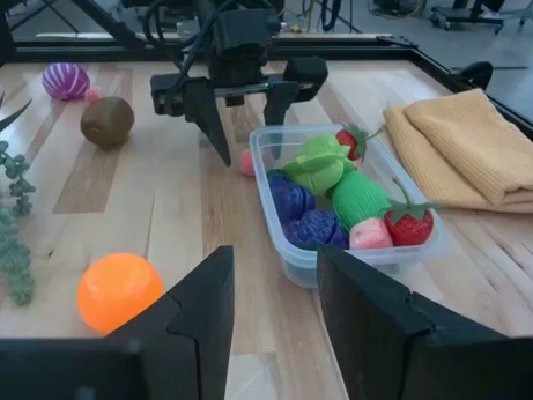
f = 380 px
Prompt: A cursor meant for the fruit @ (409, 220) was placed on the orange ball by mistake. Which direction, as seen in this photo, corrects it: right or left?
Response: right

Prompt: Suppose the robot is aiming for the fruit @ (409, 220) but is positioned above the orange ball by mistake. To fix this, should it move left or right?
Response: right

